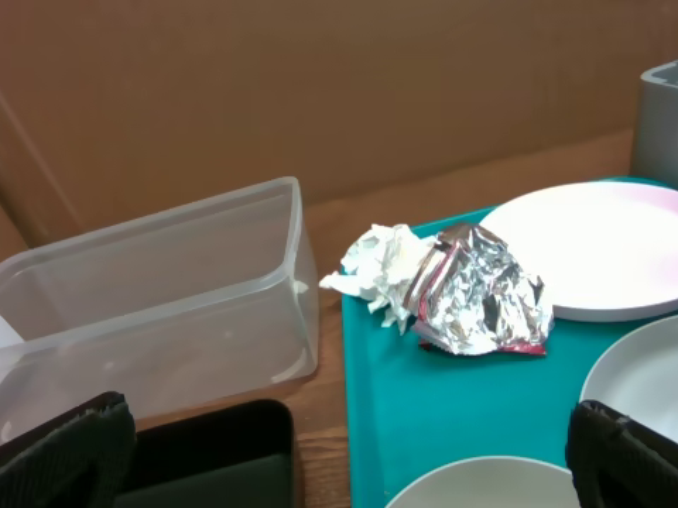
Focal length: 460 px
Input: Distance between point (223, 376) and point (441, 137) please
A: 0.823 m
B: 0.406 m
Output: B
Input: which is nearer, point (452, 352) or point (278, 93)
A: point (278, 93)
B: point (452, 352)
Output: B
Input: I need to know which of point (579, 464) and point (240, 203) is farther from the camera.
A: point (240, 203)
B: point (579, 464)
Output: A
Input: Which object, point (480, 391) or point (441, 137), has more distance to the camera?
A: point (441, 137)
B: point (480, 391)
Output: A
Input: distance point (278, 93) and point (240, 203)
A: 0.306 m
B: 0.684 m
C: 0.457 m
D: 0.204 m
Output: D
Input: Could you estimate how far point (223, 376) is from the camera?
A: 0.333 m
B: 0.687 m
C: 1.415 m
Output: A
